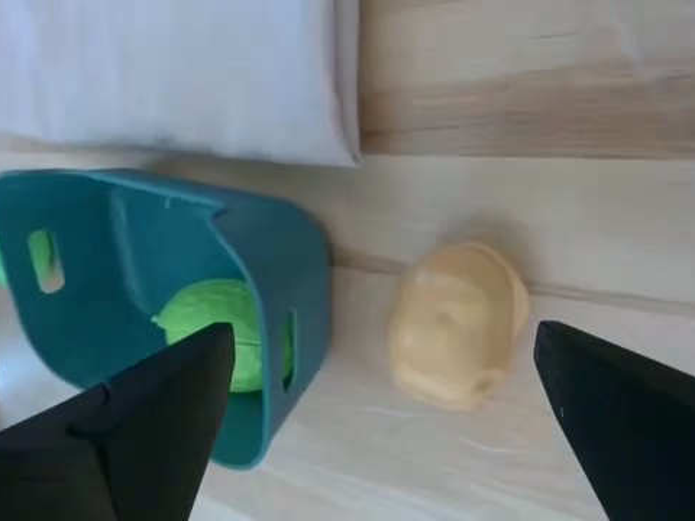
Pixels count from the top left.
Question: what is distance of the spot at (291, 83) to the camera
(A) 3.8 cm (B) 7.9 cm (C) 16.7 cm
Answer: (C)

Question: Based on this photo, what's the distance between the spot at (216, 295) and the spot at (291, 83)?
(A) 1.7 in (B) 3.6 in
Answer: (B)

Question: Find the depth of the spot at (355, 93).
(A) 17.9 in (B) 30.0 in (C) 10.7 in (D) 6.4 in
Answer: (D)

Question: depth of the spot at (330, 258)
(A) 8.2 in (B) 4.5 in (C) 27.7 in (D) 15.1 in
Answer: (A)

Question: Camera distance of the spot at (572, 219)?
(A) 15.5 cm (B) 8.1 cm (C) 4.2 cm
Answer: (A)

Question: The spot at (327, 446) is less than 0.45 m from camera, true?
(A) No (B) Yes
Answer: (B)

